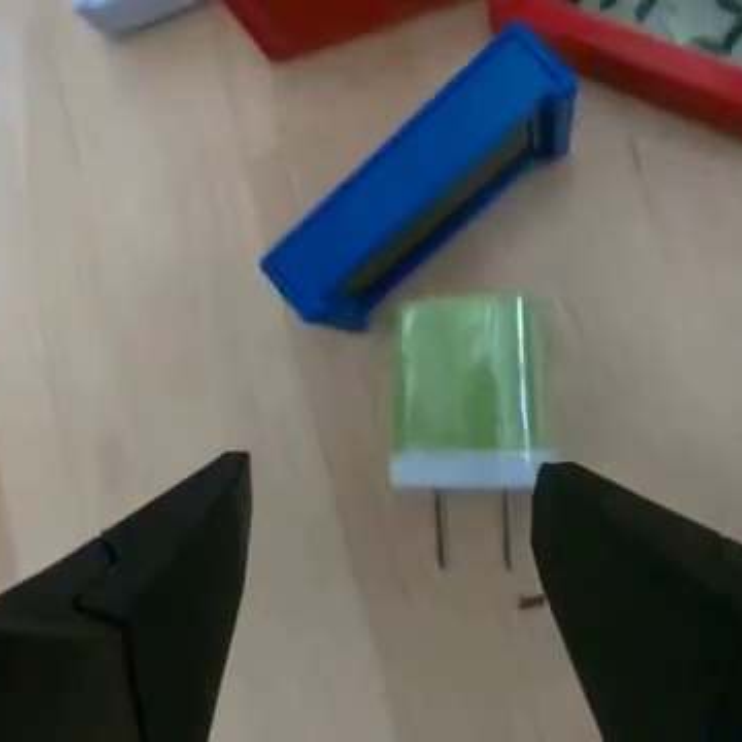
Tap the red clock located at (722, 58) on its left side, camera view. Does the red clock located at (722, 58) end up farther or closer, relative to the red block located at (301, 31)?
=> farther
The arm must reach the red block located at (301, 31), starting from the red clock located at (722, 58); which direction across the image is that, right or left?
=> left
